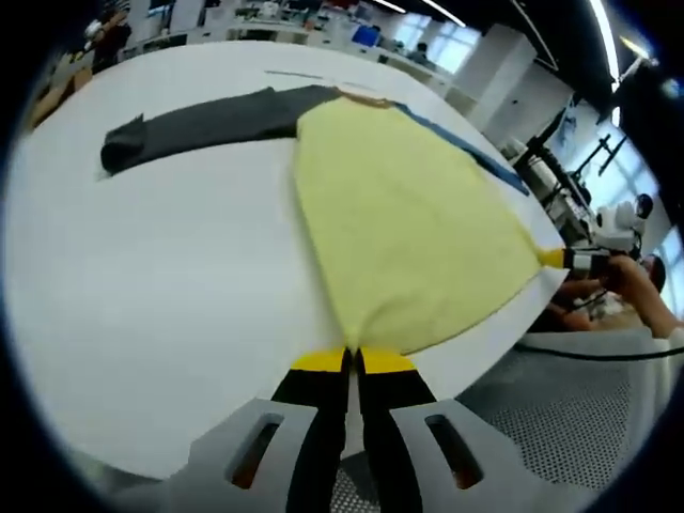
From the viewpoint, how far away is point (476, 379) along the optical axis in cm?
14.1

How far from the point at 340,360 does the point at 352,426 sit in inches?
1.88

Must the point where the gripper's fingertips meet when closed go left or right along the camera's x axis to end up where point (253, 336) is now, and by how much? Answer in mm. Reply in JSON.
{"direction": "left", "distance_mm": 52}

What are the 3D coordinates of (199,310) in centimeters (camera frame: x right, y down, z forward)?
(-8.9, 3.4, 10.7)

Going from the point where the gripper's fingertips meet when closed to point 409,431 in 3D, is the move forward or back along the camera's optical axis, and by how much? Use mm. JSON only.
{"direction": "back", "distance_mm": 75}

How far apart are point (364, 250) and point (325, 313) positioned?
0.06 m

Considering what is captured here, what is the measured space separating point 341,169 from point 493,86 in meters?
4.37

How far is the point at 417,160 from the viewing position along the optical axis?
0.925 ft

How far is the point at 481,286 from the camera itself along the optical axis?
7.77 inches

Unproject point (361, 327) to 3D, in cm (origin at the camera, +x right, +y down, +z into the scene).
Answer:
(0.6, 4.7, 13.6)

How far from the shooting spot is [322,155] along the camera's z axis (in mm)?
216

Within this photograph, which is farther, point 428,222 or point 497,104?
point 497,104

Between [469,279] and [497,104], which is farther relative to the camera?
[497,104]

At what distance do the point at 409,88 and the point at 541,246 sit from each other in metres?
0.67

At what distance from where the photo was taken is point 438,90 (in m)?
2.28

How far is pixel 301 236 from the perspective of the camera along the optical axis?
0.16 meters

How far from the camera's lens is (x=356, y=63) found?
631mm

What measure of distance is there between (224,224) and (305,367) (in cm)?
11.1

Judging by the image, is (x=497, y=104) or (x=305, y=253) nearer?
(x=305, y=253)

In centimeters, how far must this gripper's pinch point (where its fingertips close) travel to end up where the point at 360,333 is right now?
1.2

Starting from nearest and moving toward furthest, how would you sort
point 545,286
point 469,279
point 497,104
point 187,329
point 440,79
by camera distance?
point 187,329 → point 469,279 → point 545,286 → point 440,79 → point 497,104

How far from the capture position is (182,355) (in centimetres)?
9.0

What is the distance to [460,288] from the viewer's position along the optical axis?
18.5 cm

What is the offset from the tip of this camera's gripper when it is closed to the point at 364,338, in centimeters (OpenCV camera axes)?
(1.1, 0.3, 0.9)

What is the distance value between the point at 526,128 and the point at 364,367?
4936mm

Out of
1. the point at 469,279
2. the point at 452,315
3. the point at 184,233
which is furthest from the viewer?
the point at 469,279

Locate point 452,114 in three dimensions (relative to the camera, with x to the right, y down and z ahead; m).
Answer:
(0.350, -0.476, 0.625)
